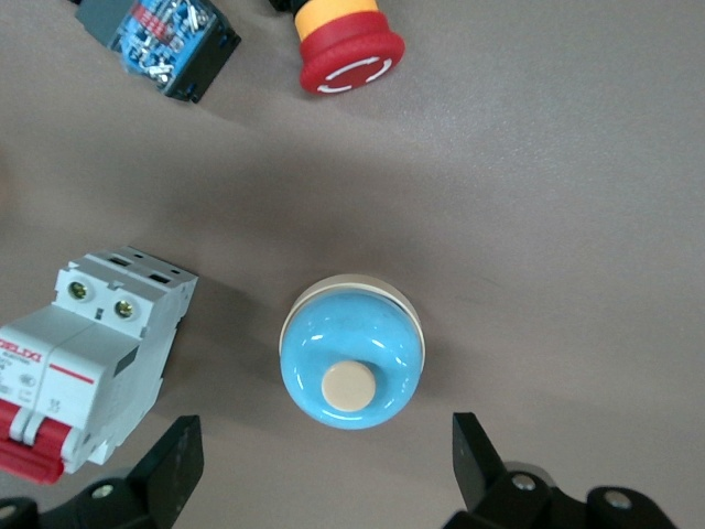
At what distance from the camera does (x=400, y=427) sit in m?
0.206

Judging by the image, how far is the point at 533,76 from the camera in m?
0.164

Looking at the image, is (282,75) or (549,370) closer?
(282,75)

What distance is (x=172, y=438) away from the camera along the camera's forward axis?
0.130 metres

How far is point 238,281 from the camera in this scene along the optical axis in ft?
0.627

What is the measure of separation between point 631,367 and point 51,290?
269 millimetres

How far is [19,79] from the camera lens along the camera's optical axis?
0.570 feet

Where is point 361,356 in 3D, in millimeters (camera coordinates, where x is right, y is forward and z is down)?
(3, 158, 33)

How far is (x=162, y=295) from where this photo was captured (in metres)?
0.158

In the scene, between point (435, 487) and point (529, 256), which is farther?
point (435, 487)

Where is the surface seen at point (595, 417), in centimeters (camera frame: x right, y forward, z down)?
(11.3, 19.9, 7.1)

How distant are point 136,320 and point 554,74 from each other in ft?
0.598

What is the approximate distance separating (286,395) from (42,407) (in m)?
0.097

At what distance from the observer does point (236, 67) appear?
16.9cm

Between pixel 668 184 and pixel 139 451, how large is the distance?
273mm

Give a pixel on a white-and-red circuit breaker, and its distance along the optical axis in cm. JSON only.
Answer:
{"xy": [88, 364], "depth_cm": 13.6}

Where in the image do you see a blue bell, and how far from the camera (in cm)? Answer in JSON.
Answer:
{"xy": [350, 353], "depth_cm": 15.8}

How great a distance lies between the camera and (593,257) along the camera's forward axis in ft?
0.591

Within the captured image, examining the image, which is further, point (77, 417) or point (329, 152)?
point (329, 152)
